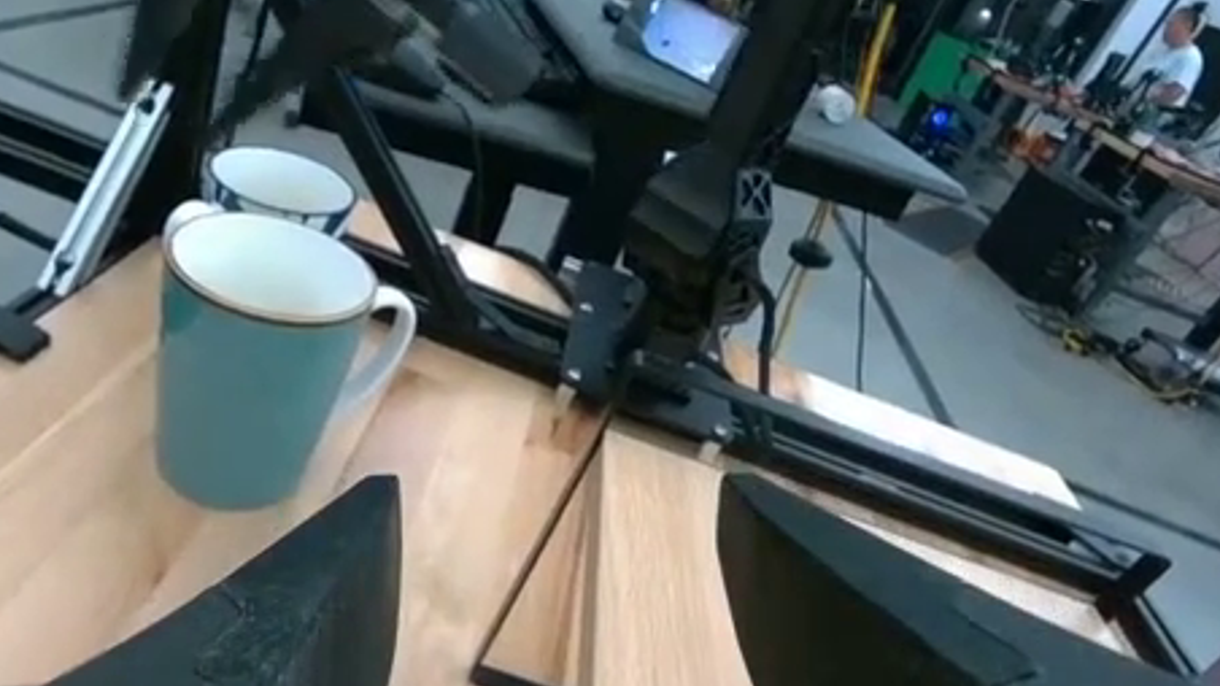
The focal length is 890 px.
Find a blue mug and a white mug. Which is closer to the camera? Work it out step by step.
Blue mug: pixel (265, 365), depth ≈ 37.6 cm
White mug: pixel (282, 187), depth ≈ 49.2 cm
Depths: 37.6 < 49.2
Closer to the camera: blue mug
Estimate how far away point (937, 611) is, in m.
0.071
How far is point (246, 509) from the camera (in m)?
0.429
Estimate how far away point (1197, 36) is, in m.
4.304
